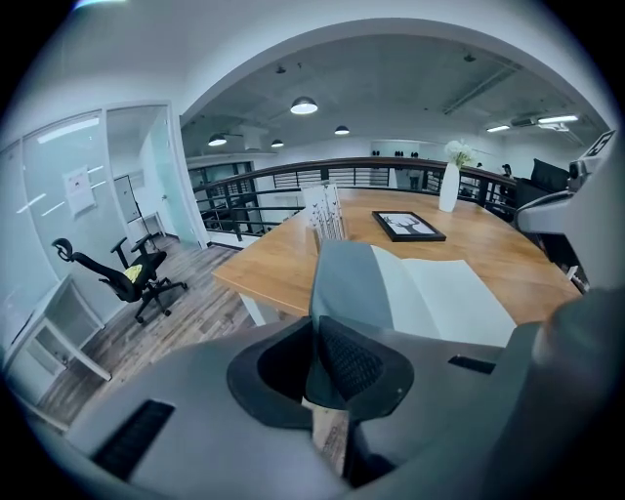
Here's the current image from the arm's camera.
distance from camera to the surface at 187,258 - 1.97 metres
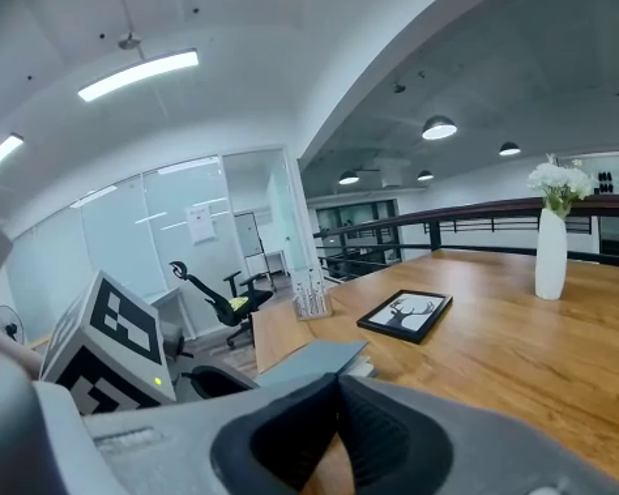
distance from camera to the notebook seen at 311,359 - 0.31 metres
